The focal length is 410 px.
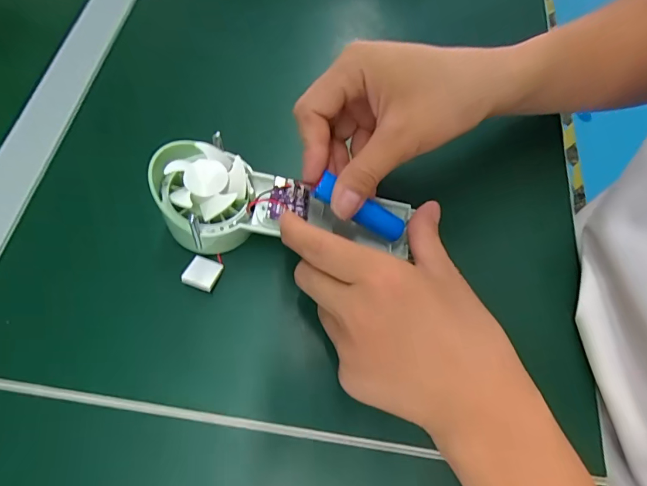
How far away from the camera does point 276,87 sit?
589mm

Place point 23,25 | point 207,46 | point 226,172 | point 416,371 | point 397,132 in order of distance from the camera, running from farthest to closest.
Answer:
point 23,25, point 207,46, point 226,172, point 397,132, point 416,371

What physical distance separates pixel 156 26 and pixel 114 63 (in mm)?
73

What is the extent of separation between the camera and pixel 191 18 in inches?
16.68

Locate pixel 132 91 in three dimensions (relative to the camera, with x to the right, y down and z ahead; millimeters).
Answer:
(-228, -180, 490)

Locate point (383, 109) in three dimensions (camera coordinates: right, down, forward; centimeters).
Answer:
(3.4, -7.5, 23.1)

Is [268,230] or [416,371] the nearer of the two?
[416,371]

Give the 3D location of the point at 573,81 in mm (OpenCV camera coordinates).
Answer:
(164, -106, 271)

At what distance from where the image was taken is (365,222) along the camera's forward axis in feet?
0.86

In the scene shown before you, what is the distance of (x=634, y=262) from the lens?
237mm

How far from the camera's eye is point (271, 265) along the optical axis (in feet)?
0.96

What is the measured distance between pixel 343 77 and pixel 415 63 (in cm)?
4.2

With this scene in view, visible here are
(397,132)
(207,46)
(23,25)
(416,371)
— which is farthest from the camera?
(23,25)

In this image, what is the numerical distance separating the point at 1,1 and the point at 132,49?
0.881 ft

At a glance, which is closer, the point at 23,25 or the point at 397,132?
the point at 397,132

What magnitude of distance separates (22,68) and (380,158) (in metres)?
0.69

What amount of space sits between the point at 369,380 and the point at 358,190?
0.344 feet

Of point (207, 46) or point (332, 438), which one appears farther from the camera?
point (207, 46)

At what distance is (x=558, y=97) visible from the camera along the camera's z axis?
0.28 m

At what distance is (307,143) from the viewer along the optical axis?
0.787 feet

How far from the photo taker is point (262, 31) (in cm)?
49.5

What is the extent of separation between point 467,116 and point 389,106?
1.78 inches

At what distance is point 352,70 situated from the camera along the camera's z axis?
228 mm
